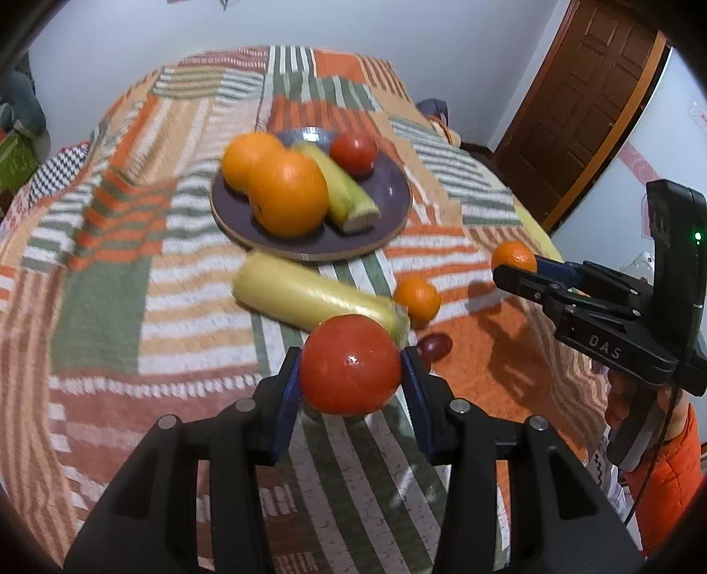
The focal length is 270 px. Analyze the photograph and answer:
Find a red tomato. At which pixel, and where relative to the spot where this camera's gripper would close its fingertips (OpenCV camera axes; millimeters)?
(350, 364), offset (-1, -5, -33)

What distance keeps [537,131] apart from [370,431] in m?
2.225

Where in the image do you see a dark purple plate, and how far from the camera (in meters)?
[389, 199], 0.254 meters

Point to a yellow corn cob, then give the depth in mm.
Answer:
(309, 298), 156 mm

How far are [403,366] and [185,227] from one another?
0.205 metres

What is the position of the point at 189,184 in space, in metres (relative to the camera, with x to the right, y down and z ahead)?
(-0.159, -0.097, 0.214)

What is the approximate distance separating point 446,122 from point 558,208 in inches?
30.10

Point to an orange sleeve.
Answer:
(667, 477)

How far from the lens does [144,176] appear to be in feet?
0.736

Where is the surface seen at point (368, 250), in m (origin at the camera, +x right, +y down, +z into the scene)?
(0.011, -0.027, 0.210)

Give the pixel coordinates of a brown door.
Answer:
[588, 102]

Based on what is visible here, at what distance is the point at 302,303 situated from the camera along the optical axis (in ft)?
0.511

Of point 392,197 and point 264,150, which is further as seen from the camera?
point 392,197

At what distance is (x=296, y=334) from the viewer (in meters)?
0.168

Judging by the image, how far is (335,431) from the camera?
0.137m

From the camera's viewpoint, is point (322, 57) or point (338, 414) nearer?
point (338, 414)

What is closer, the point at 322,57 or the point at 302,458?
the point at 302,458

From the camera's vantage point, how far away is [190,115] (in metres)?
0.285

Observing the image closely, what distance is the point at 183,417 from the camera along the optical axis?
0.120 m

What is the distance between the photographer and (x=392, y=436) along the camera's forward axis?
0.139 metres

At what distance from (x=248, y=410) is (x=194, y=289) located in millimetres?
136

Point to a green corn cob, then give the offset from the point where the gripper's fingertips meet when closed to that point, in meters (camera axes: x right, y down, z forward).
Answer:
(349, 197), offset (-0.003, -0.105, 0.077)

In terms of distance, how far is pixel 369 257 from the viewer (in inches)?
8.47
